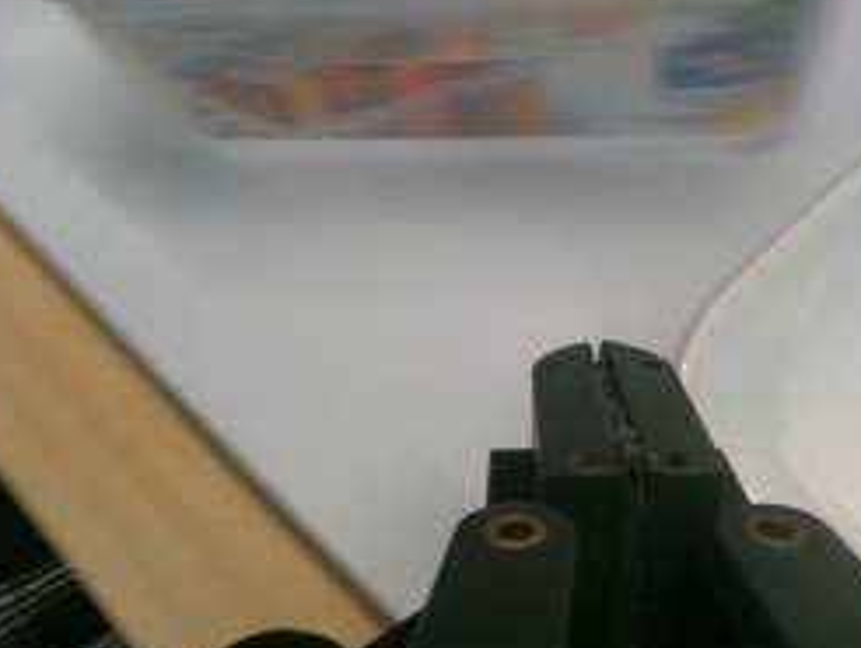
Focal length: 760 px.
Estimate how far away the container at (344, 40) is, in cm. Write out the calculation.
True size: about 16.3 cm
Opposite edges: (110, 43), (803, 43)
Size in the image = 803 - 110 = 693 px
Distance = focal length * true size / size in the image = 760 * 16.3 / 693 = 17.9 cm
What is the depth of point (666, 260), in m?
0.189
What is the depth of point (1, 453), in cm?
20.2
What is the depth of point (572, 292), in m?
0.189
